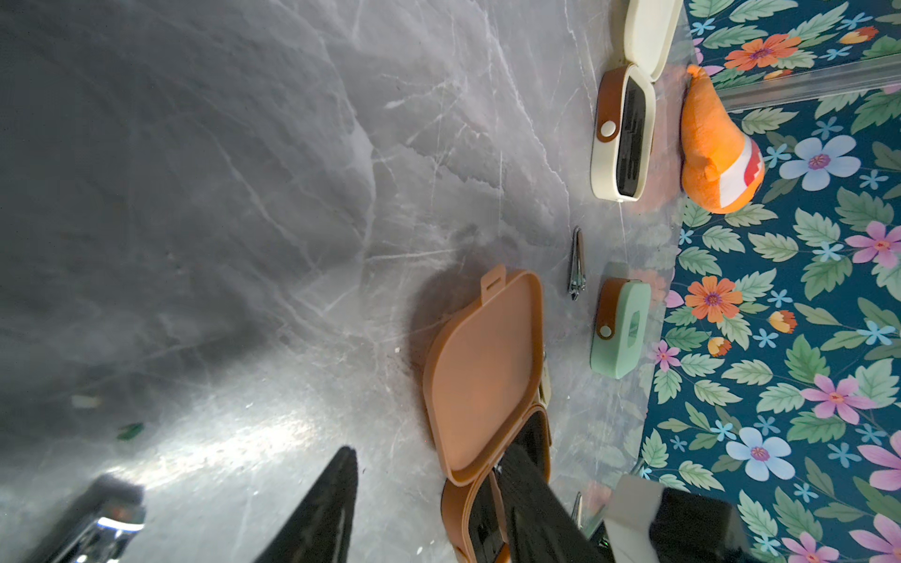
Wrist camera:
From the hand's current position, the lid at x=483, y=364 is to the right.
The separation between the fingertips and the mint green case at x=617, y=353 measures 323 mm.
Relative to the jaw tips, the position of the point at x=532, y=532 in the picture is lower.
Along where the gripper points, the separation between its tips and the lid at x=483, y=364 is 85 mm.
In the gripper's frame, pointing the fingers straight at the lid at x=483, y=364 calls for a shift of 28 mm right and 37 mm down.
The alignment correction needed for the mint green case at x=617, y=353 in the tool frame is 201 mm right and 133 mm down.
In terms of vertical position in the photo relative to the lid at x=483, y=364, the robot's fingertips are further down.
